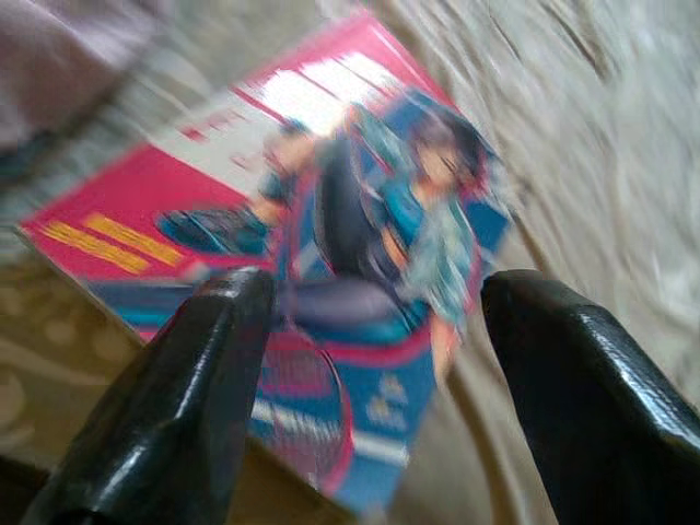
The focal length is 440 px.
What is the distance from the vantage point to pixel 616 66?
0.515 m

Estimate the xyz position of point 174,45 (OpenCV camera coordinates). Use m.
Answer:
(-0.074, -0.092, 0.187)

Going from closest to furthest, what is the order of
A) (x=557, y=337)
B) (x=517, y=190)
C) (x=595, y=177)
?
(x=557, y=337) → (x=517, y=190) → (x=595, y=177)

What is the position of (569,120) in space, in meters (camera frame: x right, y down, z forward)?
(0.209, -0.128, 0.405)

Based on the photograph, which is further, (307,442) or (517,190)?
(517,190)

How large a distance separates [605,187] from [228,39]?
36.6 centimetres

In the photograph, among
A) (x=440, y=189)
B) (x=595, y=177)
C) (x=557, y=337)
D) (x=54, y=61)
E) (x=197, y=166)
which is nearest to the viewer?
(x=557, y=337)

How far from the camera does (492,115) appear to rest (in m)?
0.326

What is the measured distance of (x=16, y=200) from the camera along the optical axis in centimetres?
13.6

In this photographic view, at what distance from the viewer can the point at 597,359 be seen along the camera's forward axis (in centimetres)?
6.2

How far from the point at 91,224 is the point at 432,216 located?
155 millimetres

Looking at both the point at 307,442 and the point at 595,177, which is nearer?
the point at 307,442

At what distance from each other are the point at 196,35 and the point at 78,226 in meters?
0.107

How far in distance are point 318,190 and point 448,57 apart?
188 mm

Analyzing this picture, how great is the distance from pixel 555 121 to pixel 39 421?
16.39 inches

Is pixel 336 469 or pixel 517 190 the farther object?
pixel 517 190

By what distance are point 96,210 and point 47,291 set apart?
0.030 metres

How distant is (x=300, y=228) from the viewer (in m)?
0.182

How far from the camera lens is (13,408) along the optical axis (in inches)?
5.73

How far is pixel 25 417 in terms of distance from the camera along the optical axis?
14.7cm

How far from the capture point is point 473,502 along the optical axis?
0.208 m

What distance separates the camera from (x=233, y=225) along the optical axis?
168mm

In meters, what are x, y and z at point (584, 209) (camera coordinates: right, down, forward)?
(0.203, -0.041, 0.368)
